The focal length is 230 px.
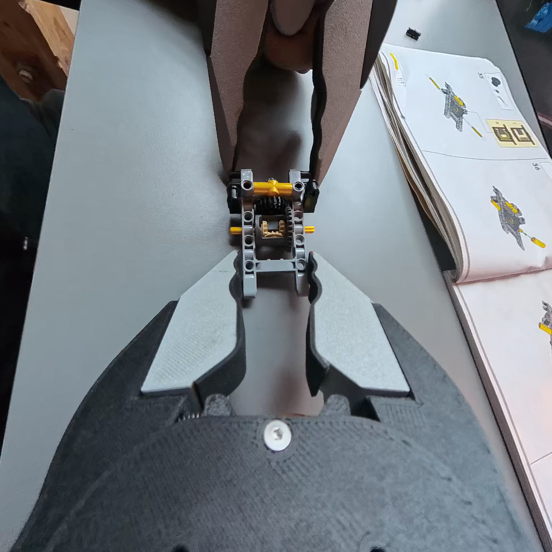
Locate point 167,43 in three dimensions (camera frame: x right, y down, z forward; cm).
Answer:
(-8.7, -18.7, 18.6)

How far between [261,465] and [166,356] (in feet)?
0.138

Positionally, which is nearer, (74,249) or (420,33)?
(74,249)

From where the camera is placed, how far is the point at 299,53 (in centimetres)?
16.0

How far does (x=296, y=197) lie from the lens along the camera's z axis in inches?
5.88

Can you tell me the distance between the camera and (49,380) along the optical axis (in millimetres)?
115

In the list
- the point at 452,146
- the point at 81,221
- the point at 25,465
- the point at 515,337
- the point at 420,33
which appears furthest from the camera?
the point at 420,33

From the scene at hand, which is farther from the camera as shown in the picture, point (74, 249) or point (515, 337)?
point (515, 337)

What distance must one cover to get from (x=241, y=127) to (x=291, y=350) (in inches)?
6.72

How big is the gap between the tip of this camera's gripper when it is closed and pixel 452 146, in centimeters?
21.9

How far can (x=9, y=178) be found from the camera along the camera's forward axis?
0.148m

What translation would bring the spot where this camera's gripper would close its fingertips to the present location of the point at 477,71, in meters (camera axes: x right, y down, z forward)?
(0.243, -0.233, 0.127)

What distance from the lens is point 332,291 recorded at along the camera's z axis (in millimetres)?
101

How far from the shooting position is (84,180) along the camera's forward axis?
0.471 ft

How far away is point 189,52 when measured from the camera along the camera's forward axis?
188 mm

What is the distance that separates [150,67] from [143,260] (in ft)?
0.506

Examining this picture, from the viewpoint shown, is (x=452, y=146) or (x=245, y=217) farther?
(x=452, y=146)

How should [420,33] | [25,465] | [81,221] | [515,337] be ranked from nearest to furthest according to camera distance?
[25,465]
[81,221]
[515,337]
[420,33]

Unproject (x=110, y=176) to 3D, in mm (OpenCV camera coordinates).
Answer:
(-106, -64, 148)

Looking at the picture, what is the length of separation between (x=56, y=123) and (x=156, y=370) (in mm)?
350

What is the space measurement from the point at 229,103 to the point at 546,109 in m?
0.393

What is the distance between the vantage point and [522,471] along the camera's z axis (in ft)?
0.508

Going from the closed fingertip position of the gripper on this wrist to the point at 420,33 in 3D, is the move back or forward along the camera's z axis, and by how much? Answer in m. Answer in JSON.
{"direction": "forward", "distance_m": 0.114}

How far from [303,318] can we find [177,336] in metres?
0.091

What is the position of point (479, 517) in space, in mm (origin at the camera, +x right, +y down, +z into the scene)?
(35, 41, 40)

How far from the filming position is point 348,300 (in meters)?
0.096

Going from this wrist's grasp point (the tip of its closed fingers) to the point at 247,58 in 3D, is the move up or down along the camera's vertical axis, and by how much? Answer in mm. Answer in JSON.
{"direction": "up", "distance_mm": 104}
